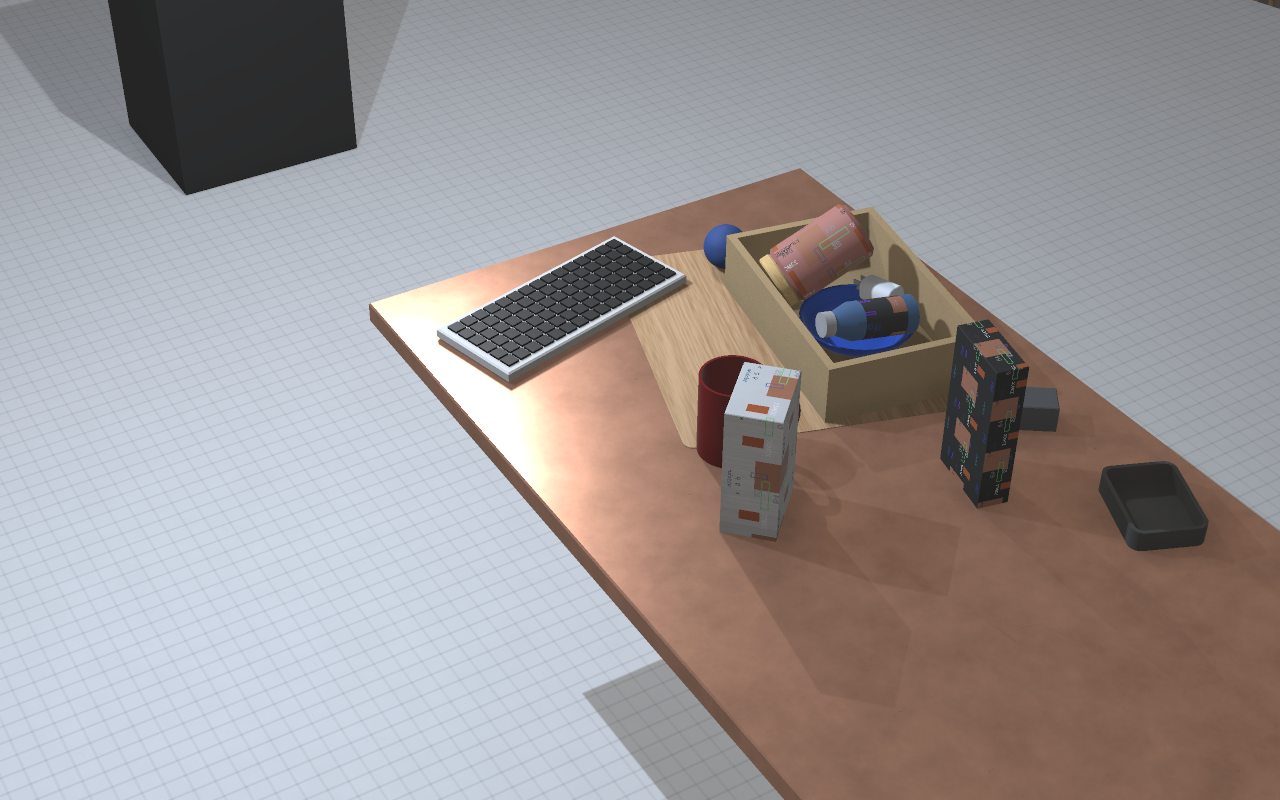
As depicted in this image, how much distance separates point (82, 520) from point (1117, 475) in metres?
1.778

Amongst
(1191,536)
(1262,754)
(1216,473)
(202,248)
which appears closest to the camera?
(1262,754)

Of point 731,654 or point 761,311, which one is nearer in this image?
point 731,654

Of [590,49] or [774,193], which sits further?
[590,49]

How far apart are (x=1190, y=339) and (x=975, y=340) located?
1704 mm

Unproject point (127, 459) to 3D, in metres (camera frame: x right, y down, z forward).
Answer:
(-0.874, 0.102, 3.268)

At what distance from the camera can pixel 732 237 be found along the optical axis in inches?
93.21

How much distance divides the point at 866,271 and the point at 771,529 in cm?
53.7

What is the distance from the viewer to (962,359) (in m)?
2.038

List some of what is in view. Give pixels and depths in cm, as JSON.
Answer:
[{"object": "keyboard", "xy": [560, 308], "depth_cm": 234.4}, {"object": "bottle", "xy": [870, 318], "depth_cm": 222.8}]

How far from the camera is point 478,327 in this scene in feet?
7.579

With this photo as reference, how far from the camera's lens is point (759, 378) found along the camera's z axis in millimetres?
1993

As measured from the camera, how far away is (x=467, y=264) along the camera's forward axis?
3.760m

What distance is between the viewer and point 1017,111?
168.23 inches

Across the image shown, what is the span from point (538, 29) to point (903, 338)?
2.491 metres

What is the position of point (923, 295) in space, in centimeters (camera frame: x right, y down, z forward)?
(34.3, -12.6, 231.8)

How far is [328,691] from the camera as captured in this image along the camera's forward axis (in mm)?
2837

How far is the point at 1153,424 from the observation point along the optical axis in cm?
336.7
